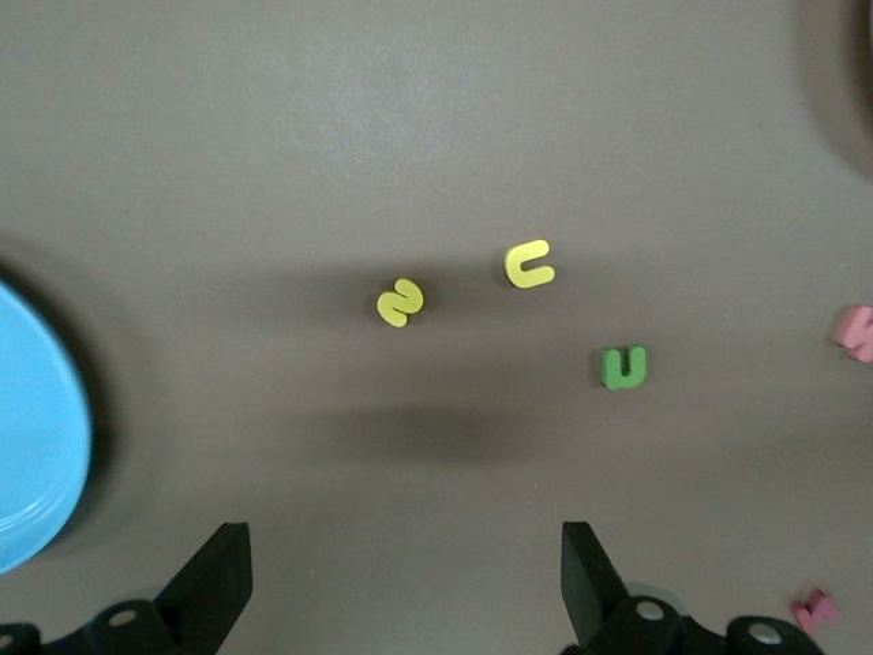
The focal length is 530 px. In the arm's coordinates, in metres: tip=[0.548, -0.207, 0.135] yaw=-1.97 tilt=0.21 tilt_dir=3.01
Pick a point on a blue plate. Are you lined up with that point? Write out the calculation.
Blue plate: pixel (44, 401)
Where the gripper would land: (408, 373)
Gap right in the picture ≈ -0.193 m
Gap up in the picture ≈ -0.005 m
Picture right, in the arm's axes = (cos(yaw), sin(yaw)) = (cos(-1.97), sin(-1.97)) = (-0.389, -0.921)
Picture up, in the arm's axes = (-sin(yaw), cos(yaw)) = (0.921, -0.389)
Move = gap right × picture right + gap up × picture up = -0.193 × (-0.389, -0.921) + (-0.005) × (0.921, -0.389) = (0.070, 0.180) m
Target = tip + move = (0.548, -0.207) + (0.070, 0.180) = (0.618, -0.027) m
Length of the move = √(0.070² + 0.180²) = 0.193 m
Lined up (within 0.02 m)? 0.193 ≥ 0.02, so no
